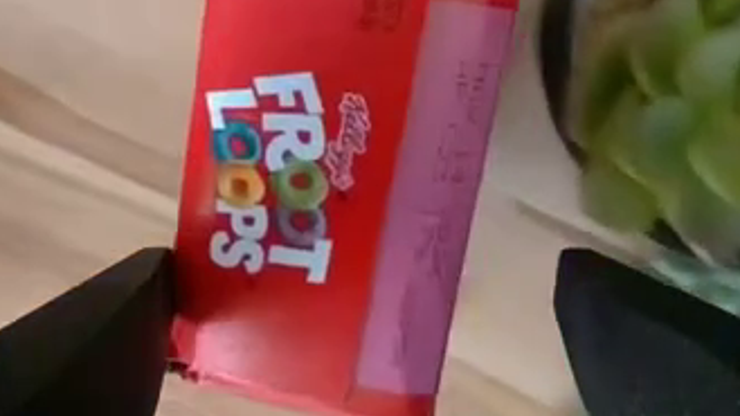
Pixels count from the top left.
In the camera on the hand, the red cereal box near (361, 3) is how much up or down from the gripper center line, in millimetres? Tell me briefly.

Looks like 41 mm up.

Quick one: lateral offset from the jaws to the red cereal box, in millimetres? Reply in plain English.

3 mm left to line up with the red cereal box.

